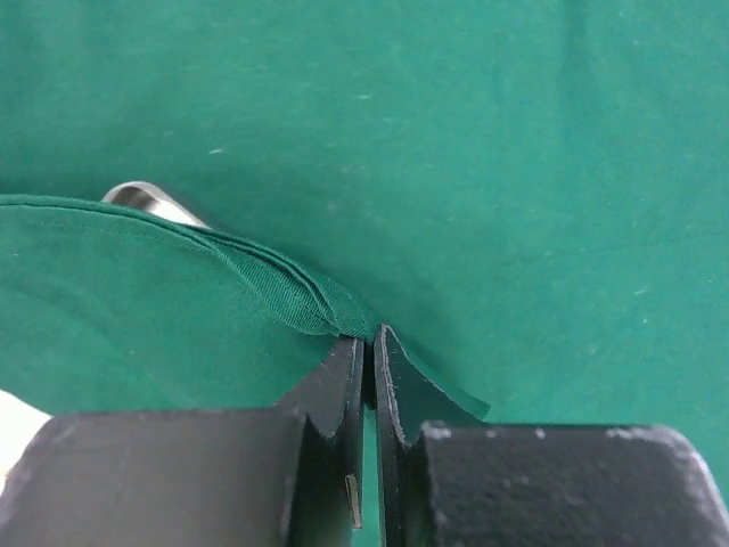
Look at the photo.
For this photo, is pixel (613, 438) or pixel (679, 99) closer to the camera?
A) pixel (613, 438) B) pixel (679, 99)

A

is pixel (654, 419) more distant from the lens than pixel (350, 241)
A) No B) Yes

B

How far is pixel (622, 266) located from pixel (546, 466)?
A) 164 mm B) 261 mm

B

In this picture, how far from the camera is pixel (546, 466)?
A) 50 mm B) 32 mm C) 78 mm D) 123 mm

B

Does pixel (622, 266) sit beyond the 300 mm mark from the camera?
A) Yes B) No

B

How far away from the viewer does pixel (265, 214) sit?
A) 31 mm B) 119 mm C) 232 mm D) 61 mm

C

